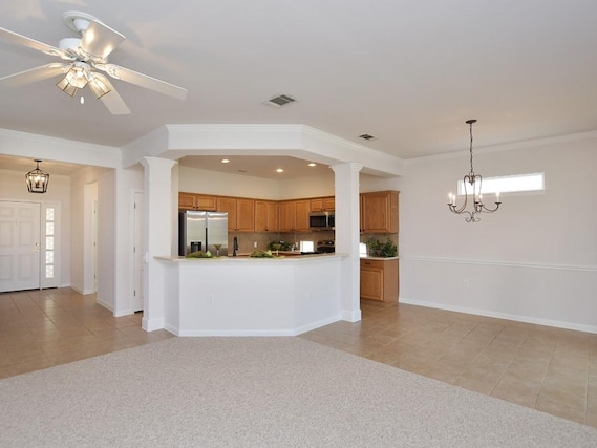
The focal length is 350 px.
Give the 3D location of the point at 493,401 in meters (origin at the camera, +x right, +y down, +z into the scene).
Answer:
(1.57, 1.43, 2.91)

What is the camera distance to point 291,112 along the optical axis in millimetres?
3960

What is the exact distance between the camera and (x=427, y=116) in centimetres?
418

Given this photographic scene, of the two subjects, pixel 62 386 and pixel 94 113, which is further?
pixel 94 113

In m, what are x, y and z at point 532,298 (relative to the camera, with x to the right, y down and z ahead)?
(3.47, 1.11, 5.38)

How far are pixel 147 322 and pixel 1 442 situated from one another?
2.50 metres

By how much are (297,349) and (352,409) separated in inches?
53.9

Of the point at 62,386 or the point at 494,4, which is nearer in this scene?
the point at 494,4

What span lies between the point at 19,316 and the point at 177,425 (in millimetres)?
4640

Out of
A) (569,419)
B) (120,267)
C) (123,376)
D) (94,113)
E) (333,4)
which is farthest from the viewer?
(120,267)

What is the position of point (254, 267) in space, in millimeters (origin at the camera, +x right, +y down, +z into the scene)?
(-579, 562, 4600)

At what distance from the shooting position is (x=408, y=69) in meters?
2.97

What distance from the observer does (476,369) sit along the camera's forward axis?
3564mm

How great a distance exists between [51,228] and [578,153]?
33.2ft

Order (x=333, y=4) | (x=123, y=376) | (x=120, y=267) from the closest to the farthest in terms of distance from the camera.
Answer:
(x=333, y=4)
(x=123, y=376)
(x=120, y=267)

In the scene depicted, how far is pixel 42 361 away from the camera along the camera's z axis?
3611 millimetres

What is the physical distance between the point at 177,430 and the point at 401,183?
564 centimetres

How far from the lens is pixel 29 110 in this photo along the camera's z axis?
3728 mm

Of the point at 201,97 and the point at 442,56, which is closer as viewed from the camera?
the point at 442,56

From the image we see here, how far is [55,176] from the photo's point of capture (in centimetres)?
799

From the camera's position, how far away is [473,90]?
3.44m

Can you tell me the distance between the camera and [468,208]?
600cm

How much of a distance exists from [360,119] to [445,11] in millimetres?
2036
